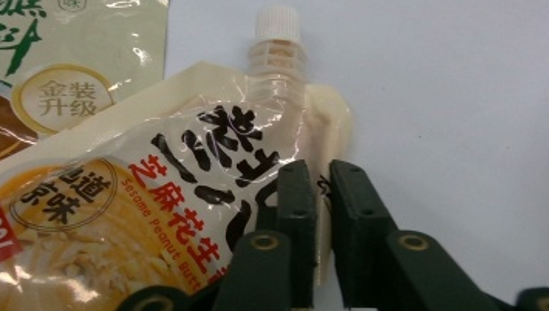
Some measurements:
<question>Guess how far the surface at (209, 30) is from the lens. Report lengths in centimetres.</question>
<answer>roughly 14.2 centimetres</answer>
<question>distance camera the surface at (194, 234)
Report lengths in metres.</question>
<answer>roughly 0.077 metres</answer>
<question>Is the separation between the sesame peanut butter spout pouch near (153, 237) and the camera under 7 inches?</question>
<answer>yes</answer>
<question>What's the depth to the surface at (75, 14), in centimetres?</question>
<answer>roughly 13.0 centimetres</answer>
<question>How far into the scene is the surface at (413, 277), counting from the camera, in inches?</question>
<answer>roughly 2.3 inches</answer>
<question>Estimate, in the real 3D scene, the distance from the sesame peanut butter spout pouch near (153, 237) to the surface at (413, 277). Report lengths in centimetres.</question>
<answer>roughly 5.8 centimetres</answer>
